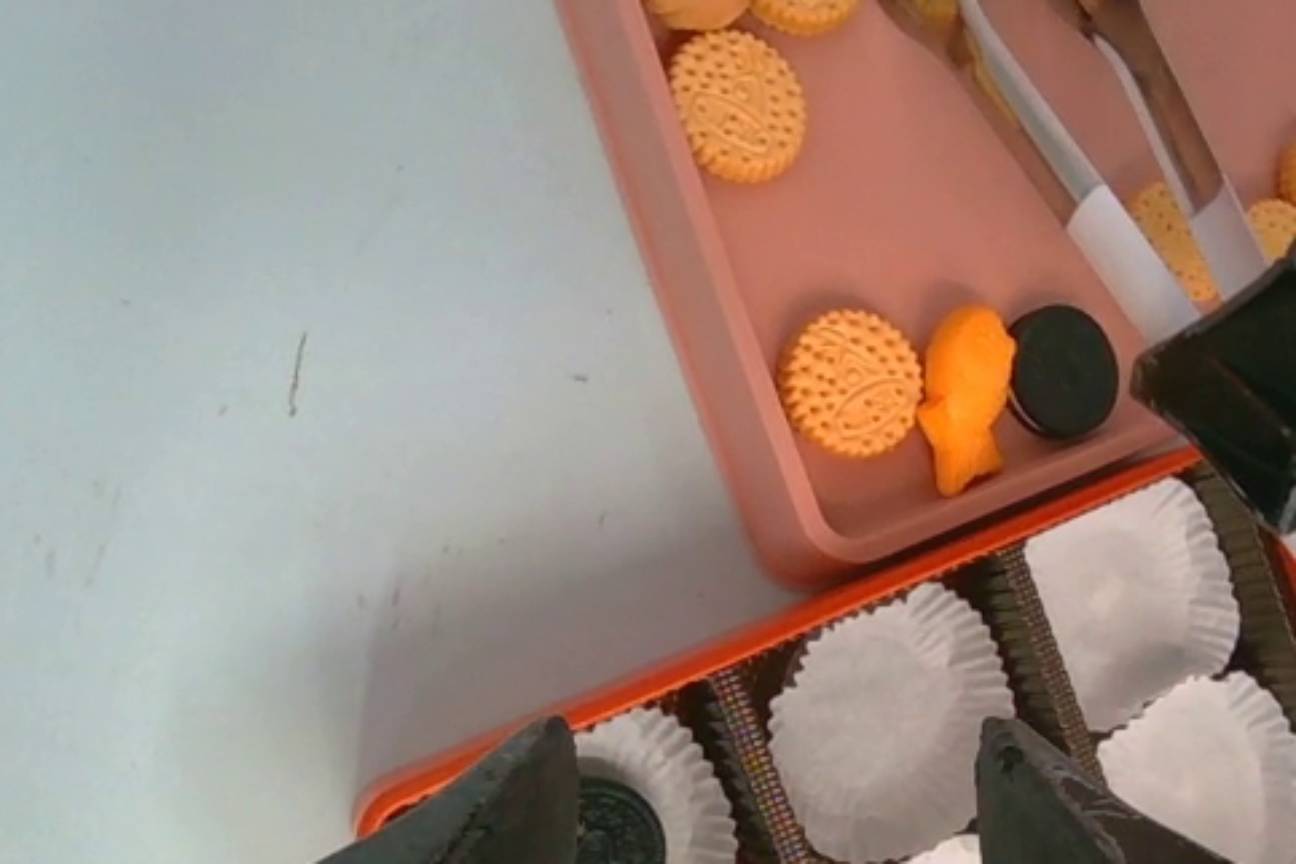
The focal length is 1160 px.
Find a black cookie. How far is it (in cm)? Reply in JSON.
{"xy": [1069, 366], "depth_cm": 40.2}
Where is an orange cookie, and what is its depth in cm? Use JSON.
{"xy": [736, 92], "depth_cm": 36.4}
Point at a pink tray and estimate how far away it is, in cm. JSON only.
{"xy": [894, 226], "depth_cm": 39.4}
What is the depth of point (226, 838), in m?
0.322
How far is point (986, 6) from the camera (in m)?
0.414
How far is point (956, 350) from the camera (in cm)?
37.6
